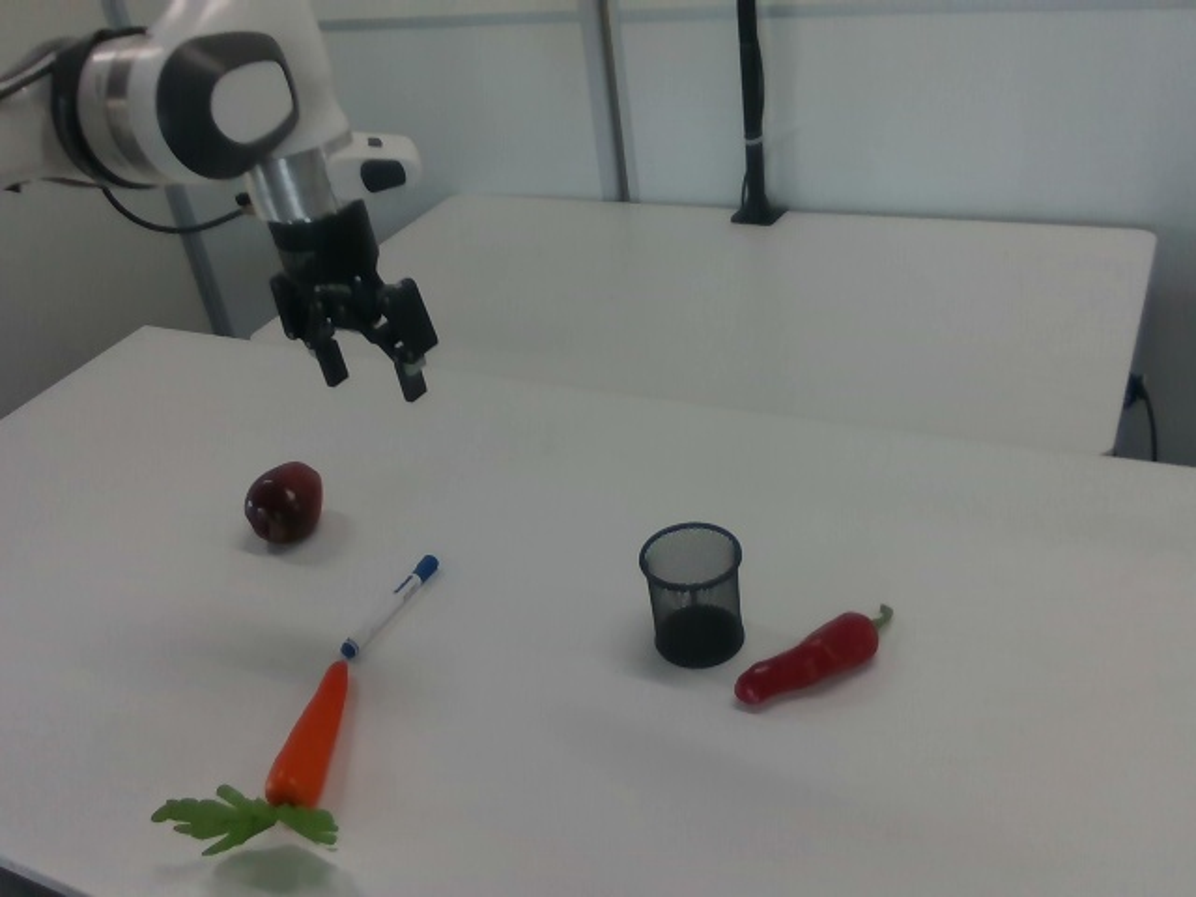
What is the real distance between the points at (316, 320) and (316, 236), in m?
0.096
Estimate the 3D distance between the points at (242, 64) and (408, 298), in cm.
21.6
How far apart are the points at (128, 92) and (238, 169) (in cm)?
8.0
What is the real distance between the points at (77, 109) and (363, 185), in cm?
19.8
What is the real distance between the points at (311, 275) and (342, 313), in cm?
4.3
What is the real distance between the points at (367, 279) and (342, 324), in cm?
5.6
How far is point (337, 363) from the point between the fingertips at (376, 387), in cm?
4.6
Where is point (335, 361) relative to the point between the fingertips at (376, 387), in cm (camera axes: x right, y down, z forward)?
-3.8, -2.3, 1.5
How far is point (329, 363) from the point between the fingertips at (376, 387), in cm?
4.8
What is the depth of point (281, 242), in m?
0.870
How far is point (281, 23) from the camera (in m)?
0.780
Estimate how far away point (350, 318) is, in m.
0.906
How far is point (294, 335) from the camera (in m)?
0.971
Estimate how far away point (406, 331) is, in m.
0.886
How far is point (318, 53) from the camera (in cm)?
81.3
